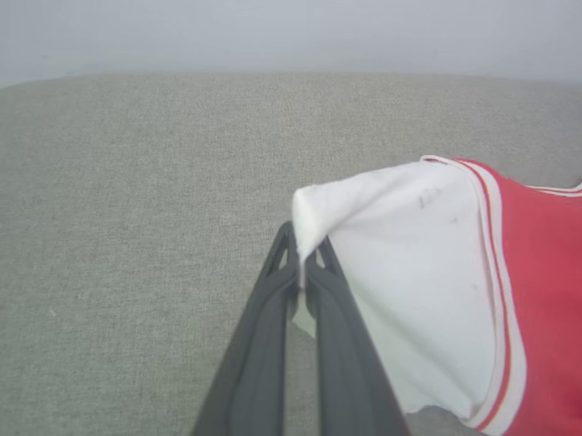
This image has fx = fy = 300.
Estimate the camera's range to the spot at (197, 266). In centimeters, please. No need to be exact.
21 centimeters or so.
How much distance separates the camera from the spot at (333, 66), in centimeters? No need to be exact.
Looks like 50 centimeters.
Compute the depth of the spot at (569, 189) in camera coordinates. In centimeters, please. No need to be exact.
Roughly 25 centimeters from the viewpoint.
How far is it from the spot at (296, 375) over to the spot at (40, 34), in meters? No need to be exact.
Somewhere around 0.57 meters.
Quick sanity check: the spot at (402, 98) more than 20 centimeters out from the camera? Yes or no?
Yes.
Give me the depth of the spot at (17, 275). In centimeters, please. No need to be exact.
Around 21 centimeters.
